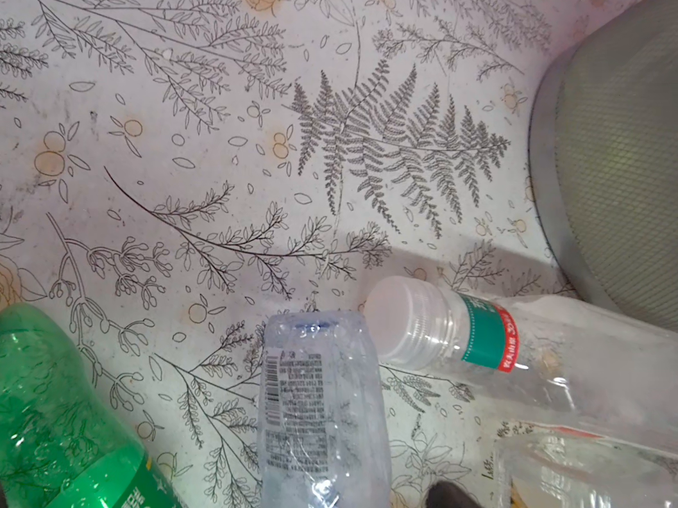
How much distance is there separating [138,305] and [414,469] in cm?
17.0

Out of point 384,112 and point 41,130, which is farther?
point 384,112

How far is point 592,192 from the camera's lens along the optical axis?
0.30 meters

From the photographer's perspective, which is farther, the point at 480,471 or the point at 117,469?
the point at 480,471

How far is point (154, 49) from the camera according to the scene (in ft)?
0.65

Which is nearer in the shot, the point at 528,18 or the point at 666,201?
the point at 666,201

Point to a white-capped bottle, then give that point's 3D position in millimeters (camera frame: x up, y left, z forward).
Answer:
(556, 362), at (-47, -95, 233)

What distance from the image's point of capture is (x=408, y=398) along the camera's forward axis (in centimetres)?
25.4

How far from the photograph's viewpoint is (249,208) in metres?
0.22

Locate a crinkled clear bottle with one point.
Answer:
[322, 455]

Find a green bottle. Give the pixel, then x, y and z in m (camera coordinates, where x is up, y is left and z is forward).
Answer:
(34, 441), at (-0.055, 0.094, 0.114)

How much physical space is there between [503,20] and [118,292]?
0.30 m

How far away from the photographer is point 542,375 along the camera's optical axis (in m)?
0.23

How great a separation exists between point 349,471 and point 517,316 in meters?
0.11

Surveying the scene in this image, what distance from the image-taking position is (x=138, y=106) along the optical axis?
0.19m

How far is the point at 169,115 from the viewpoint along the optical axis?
19.9 centimetres

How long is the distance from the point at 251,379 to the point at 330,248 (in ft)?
0.25

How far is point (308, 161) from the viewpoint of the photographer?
0.24 metres

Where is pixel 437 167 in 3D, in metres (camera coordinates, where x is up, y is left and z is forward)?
(0.049, -0.054, 0.284)

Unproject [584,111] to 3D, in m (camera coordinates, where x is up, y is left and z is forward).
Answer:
(0.078, -0.136, 0.300)
